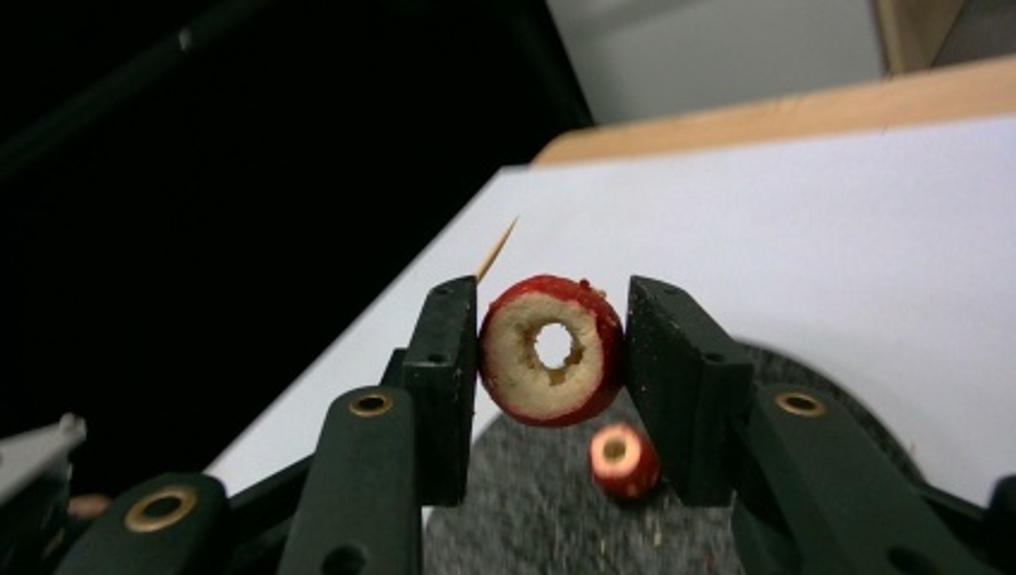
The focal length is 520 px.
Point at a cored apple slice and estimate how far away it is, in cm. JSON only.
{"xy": [552, 396], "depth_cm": 8.5}
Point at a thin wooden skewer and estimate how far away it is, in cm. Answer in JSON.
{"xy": [502, 240], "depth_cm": 50.8}
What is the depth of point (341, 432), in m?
0.064
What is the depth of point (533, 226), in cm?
49.5
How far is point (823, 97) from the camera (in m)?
0.410
